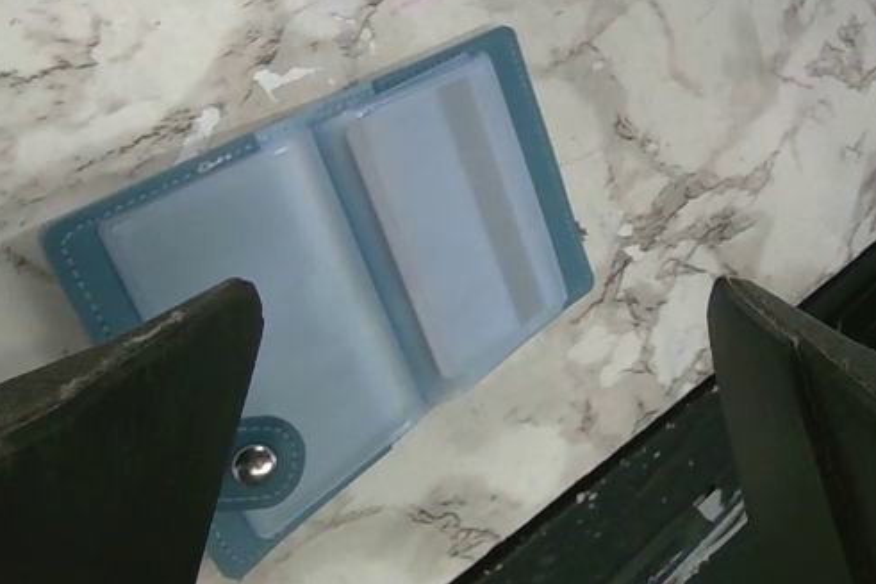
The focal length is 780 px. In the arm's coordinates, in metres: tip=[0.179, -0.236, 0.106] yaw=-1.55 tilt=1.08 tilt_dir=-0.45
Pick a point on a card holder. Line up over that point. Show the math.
Card holder: pixel (382, 208)
Where the gripper would land: (300, 275)
Error right in the picture ~ 0.025 m
Error up in the picture ~ 0.019 m
Picture right, in the arm's axes = (cos(yaw), sin(yaw)) = (cos(-1.55), sin(-1.55)) = (0.021, -1.000)
Picture up, in the arm's axes = (-sin(yaw), cos(yaw)) = (1.000, 0.021)
Move = error right * picture right + error up * picture up = 0.025 * (0.021, -1.000) + 0.019 * (1.000, 0.021) = (0.020, -0.025) m
New position = tip + move = (0.179, -0.236) + (0.020, -0.025) = (0.199, -0.261) m
Length of the move = sqrt(0.020**2 + (-0.025)**2) = 0.032 m
Lined up before moving (within 0.02 m)? 0.032 >= 0.02, so no
